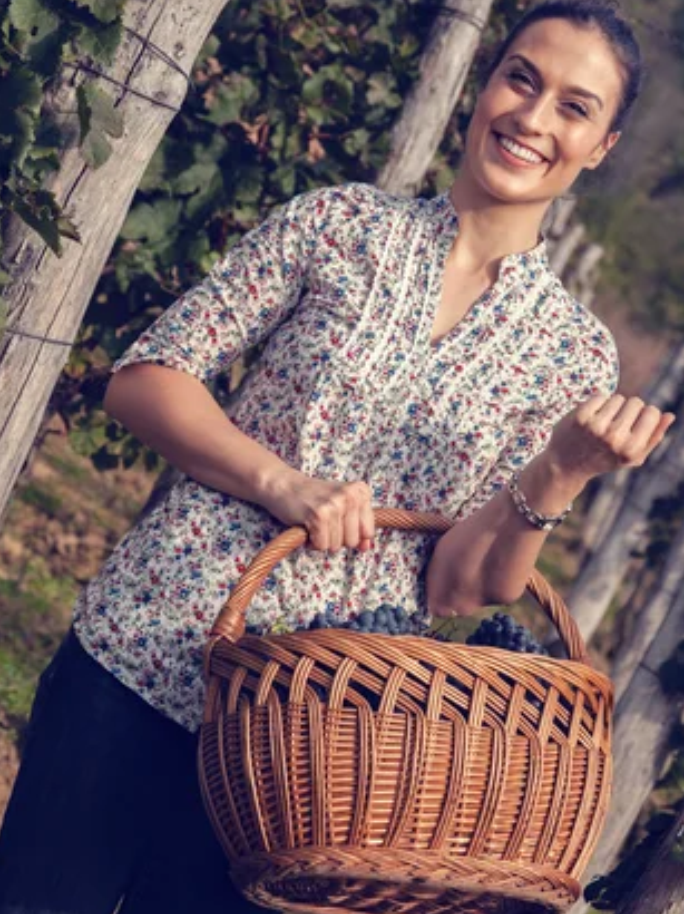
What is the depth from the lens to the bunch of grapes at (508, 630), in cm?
226.4
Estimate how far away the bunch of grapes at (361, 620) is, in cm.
234.2
